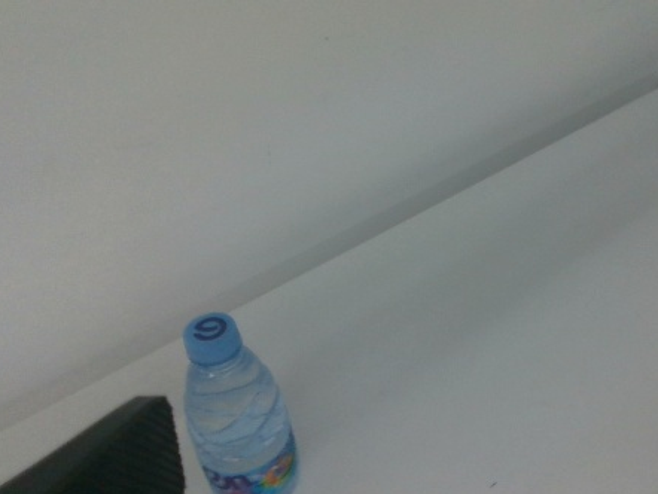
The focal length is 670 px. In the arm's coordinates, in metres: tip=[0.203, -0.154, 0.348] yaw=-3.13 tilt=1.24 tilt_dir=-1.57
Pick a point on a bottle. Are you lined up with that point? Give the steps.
Bottle: at (238, 426)
Going straight down, the gripper lands: below the picture
Offset right in the picture ≈ -0.115 m
Offset up in the picture ≈ 0.188 m
Picture right, in the arm's axes = (cos(yaw), sin(yaw)) = (cos(-3.13), sin(-3.13)) = (-1.000, -0.012)
Picture up, in the arm's axes = (-sin(yaw), cos(yaw)) = (0.012, -1.000)
Move = offset right · picture right + offset up · picture up = -0.115 · (-1.000, -0.012) + 0.188 · (0.012, -1.000) = (0.117, -0.187) m
New position = tip + move = (0.203, -0.154) + (0.117, -0.187) = (0.320, -0.341) m
Distance to move = √(0.117² + (-0.187)²) = 0.221 m
Lined up (within 0.02 m)? 0.221 ≥ 0.02, so no
